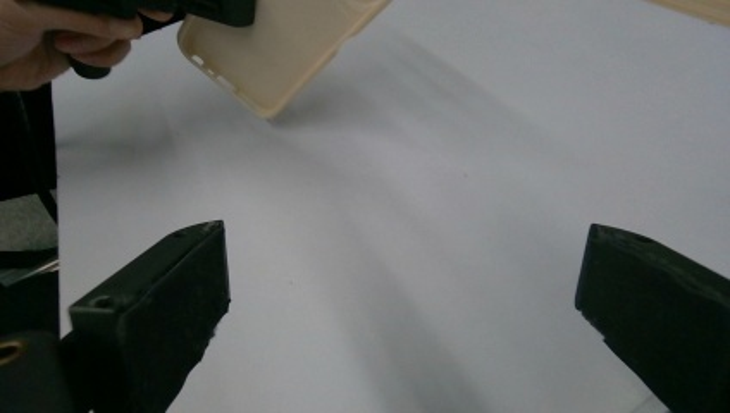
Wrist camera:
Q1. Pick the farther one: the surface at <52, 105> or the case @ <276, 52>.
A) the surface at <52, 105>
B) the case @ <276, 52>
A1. A) the surface at <52, 105>

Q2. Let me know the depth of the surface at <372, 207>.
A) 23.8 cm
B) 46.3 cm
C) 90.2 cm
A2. A) 23.8 cm

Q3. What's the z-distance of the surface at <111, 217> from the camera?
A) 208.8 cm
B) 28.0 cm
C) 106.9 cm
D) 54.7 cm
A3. B) 28.0 cm

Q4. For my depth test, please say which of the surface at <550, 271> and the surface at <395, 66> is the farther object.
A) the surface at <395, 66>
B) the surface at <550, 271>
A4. A) the surface at <395, 66>

